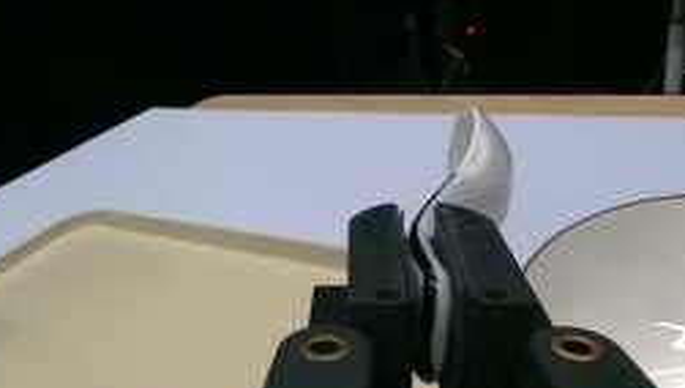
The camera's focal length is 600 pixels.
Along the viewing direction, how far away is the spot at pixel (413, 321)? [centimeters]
8.1cm
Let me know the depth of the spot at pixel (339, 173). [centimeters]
45.8cm
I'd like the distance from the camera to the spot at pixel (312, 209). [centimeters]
41.8cm
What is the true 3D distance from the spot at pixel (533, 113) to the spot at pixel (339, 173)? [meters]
0.179m
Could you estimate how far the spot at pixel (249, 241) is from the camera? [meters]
0.380m
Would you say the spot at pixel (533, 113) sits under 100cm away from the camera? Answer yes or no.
Yes
